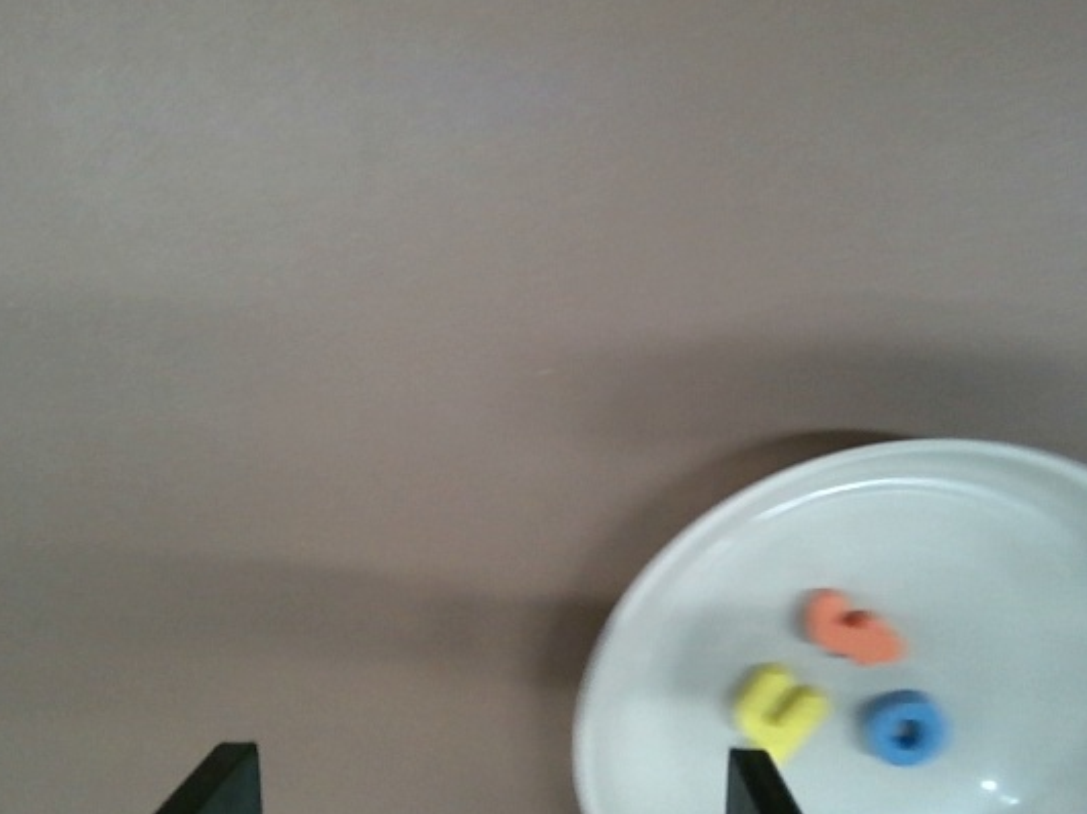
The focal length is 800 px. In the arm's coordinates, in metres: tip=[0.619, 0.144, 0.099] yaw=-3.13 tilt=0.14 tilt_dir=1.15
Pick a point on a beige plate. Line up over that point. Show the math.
Beige plate: pixel (1040, 659)
Going straight down, the gripper lands at: (534, 584)
Offset right in the picture ≈ 0.164 m
Offset up in the picture ≈ -0.022 m
Picture right, in the arm's axes = (cos(yaw), sin(yaw)) = (cos(-3.13), sin(-3.13)) = (-1.000, -0.012)
Picture up, in the arm's axes = (-sin(yaw), cos(yaw)) = (0.012, -1.000)
Move = offset right · picture right + offset up · picture up = 0.164 · (-1.000, -0.012) + (-0.022) · (0.012, -1.000) = (-0.164, 0.020) m
Goal = tip + move = (0.619, 0.144) + (-0.164, 0.020) = (0.455, 0.164) m
Length of the move = √((-0.164)² + 0.020²) = 0.165 m
Lined up already (within 0.02 m)? 0.165 ≥ 0.02, so no
